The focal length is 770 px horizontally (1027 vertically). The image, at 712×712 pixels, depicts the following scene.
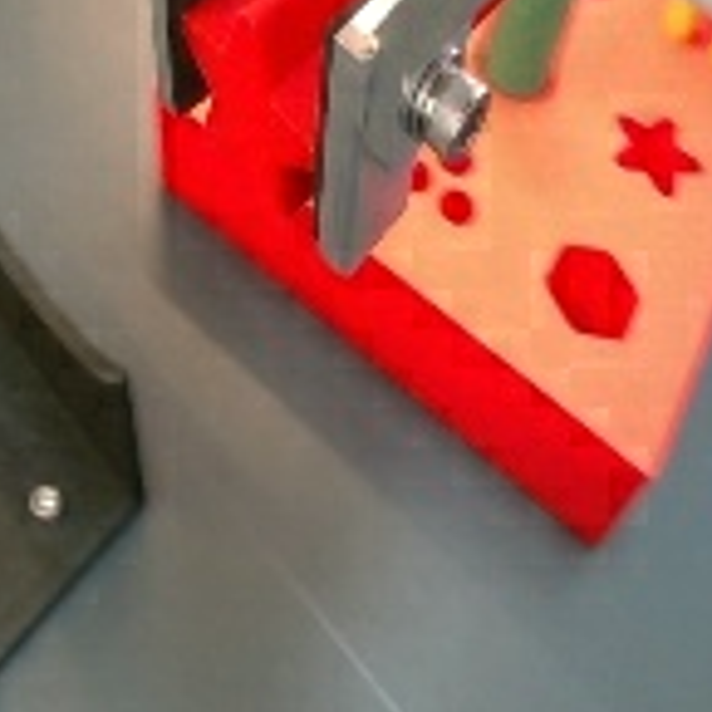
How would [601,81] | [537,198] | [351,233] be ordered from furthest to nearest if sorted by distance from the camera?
[601,81] > [537,198] > [351,233]

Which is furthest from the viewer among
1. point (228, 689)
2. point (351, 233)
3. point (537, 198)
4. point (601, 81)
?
point (601, 81)

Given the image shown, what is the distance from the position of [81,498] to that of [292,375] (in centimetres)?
9.7

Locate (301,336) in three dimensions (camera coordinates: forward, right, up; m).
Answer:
(0.343, -0.025, 0.007)

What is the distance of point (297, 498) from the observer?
1.023ft

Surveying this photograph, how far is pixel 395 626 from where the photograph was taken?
297 mm

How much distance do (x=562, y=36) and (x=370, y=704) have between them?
21.8cm

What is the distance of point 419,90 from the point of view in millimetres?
114

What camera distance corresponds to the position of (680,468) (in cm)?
34.5

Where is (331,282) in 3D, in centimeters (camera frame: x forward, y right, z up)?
(32.8, -1.1, 2.4)

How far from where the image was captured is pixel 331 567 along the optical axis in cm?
30.2

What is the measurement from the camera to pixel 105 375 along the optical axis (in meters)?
0.244

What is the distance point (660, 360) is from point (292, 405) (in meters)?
0.142

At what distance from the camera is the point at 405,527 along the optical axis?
314 millimetres

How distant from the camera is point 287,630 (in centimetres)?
29.0

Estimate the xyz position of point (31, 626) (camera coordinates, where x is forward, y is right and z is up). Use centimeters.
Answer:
(27.0, -11.8, -7.4)

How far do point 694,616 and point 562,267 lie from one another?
11.1cm

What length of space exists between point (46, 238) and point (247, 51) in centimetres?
24.9

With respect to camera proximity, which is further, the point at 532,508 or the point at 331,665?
the point at 532,508

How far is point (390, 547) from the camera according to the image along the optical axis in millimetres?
310

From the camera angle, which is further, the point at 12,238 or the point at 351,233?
the point at 12,238

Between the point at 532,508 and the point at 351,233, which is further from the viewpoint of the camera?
the point at 532,508

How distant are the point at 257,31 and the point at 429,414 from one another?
0.222 m
